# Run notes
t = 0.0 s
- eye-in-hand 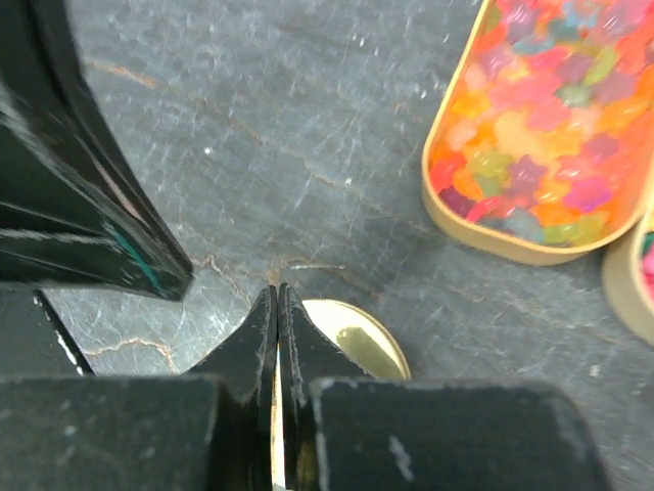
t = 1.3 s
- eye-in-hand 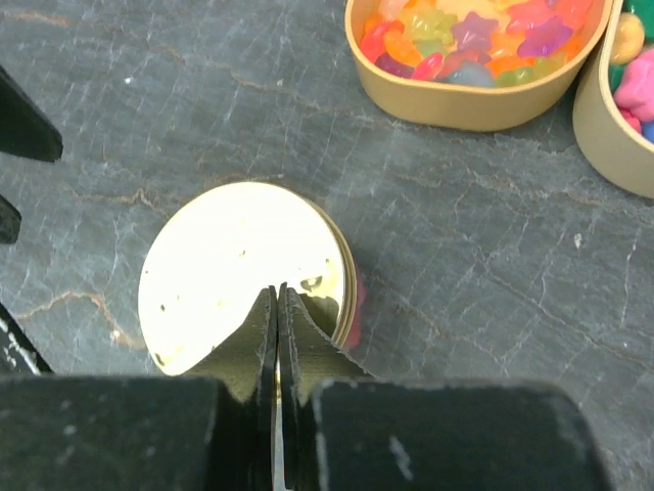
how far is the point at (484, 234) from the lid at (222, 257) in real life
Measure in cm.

12.0 cm.

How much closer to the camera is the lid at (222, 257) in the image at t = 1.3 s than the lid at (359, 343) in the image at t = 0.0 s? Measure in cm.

3.4 cm.

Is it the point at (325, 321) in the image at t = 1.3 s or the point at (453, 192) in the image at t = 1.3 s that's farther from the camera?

The point at (453, 192) in the image at t = 1.3 s.

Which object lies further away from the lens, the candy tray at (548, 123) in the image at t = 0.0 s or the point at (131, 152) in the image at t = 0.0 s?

The point at (131, 152) in the image at t = 0.0 s.

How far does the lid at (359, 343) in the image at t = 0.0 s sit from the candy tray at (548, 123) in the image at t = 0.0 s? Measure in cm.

17.2 cm.

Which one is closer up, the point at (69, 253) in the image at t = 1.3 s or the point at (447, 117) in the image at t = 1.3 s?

The point at (447, 117) in the image at t = 1.3 s.

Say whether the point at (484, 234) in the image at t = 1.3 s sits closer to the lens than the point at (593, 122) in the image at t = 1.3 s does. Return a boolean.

False

